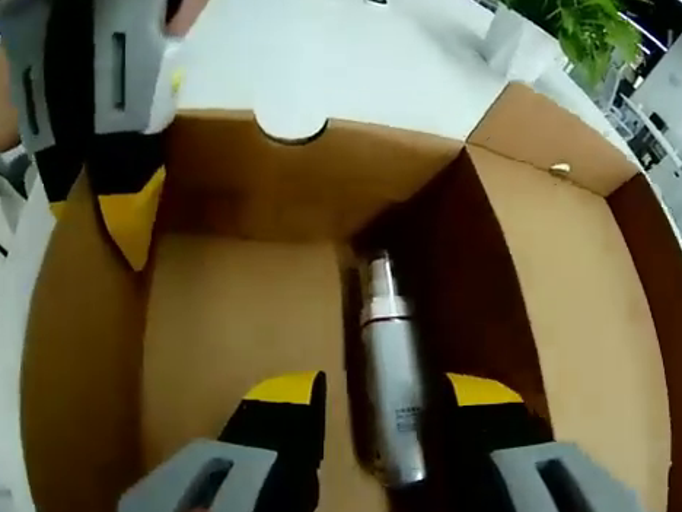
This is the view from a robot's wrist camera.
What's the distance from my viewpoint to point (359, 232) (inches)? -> ~6.9 inches
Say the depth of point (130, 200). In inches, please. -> ~3.6 inches
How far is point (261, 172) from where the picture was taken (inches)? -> ~5.0 inches
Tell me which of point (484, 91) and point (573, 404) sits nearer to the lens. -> point (573, 404)
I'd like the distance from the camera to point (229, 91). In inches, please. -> ~9.6 inches
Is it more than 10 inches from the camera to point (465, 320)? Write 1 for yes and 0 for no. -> 0
